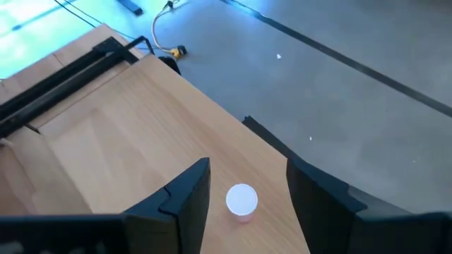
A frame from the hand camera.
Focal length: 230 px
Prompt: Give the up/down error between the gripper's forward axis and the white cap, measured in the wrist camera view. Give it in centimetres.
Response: Down: 6.5 cm

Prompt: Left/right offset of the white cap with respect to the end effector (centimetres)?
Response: Left: 0.2 cm

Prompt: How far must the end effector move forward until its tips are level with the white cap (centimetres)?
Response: 6.2 cm

